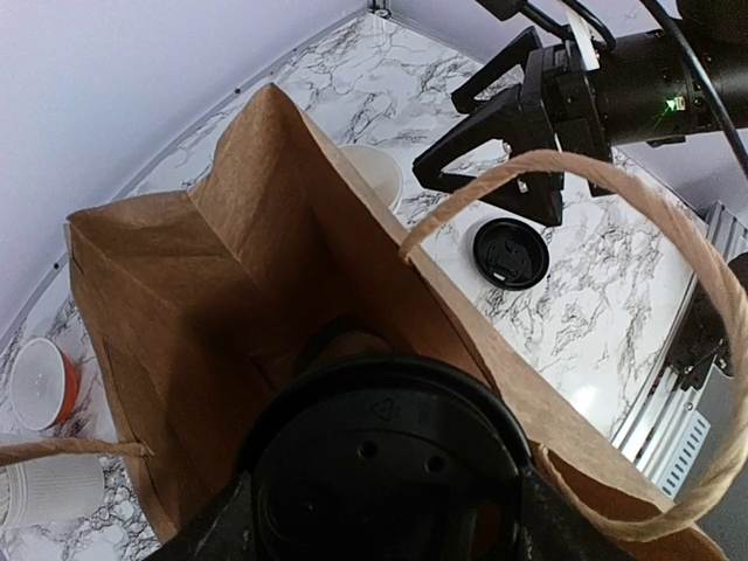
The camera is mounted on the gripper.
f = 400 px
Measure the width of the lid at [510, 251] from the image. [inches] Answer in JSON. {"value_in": 3}
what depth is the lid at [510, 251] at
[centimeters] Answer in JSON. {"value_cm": 44}
